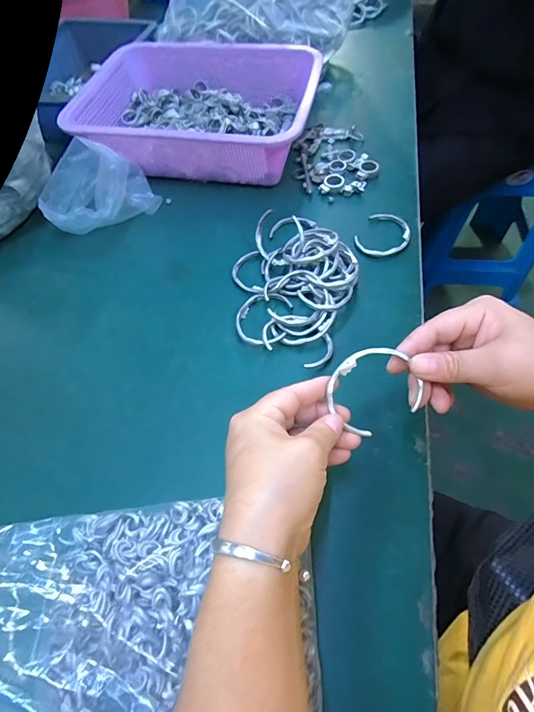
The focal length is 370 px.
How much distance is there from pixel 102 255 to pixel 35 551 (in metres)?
0.322

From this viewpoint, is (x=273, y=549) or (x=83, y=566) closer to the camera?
(x=273, y=549)

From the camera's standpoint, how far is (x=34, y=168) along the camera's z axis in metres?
0.438

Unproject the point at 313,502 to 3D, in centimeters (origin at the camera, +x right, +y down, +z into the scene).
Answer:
(2.5, 8.0, 20.5)

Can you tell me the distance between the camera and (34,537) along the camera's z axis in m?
0.274

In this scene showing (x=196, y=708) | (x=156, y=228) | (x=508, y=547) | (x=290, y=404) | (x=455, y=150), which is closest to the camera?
(x=196, y=708)

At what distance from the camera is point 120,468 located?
317mm

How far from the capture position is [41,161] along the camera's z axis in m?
0.444

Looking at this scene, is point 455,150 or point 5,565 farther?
point 455,150

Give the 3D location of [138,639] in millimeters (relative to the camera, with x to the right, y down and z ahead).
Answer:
(-82, 181, 239)

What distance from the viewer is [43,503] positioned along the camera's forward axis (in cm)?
29.9

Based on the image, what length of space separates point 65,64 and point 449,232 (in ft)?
3.044

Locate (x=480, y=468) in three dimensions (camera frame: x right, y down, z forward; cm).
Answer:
(52.2, 27.6, 91.8)

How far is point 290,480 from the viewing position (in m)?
0.201

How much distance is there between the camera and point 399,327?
0.378 metres

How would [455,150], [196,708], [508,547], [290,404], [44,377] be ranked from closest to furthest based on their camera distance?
[196,708]
[290,404]
[508,547]
[44,377]
[455,150]

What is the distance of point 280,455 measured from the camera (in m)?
0.208

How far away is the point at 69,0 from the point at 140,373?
77.0cm

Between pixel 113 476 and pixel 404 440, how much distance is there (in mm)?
245

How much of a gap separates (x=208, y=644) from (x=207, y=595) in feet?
0.063

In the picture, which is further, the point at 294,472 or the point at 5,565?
the point at 5,565

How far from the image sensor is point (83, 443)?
0.330 metres

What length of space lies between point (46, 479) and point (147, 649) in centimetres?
15.6
